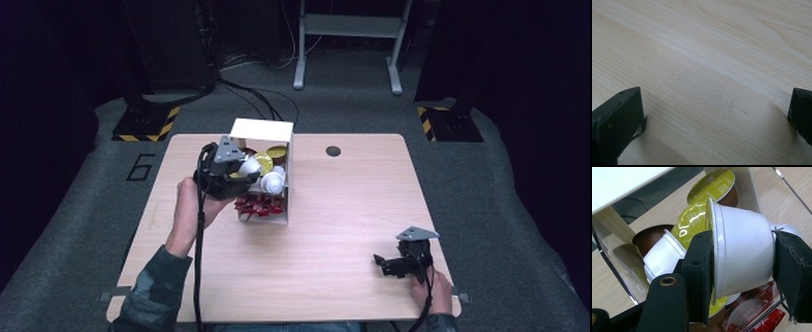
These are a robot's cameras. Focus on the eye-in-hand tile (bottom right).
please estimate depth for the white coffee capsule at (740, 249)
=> Close to 8.9 cm.
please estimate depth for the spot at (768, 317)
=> Close to 21.6 cm.
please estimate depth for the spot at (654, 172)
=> Close to 14.8 cm.
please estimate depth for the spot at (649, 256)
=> Close to 15.5 cm.
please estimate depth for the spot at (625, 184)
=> Close to 14.9 cm.
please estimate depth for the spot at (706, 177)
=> Close to 21.1 cm.
